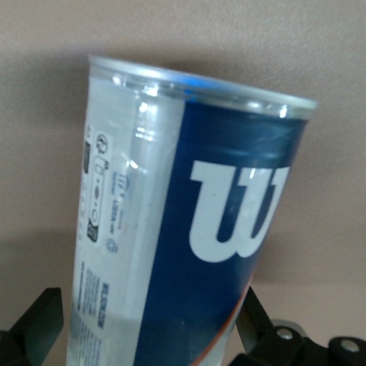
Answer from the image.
Operator: Of the two, pixel (103, 211) and pixel (325, 66), which one is farther back?
Robot: Probably pixel (325, 66).
Operator: How far is the tube @ (148, 321) from pixel (316, 246)? Roughly is fine.
Robot: roughly 10 centimetres
Operator: i need the depth for the tube @ (148, 321)
Roughly is fine.
Robot: Maybe 10 centimetres.
Operator: pixel (1, 225) vs pixel (204, 294), which is further away
Robot: It would be pixel (1, 225).
Operator: Which is further off, pixel (316, 246) or pixel (213, 102)?
Robot: Pixel (316, 246) is the more distant one.
Operator: If I'm looking through this camera, how far away is pixel (164, 208)? Roughly is fine.
Robot: 9 centimetres or so.
Operator: What's the straight distance from pixel (164, 208) over to pixel (1, 225)? Roughly is fine.
Robot: That's roughly 12 centimetres.
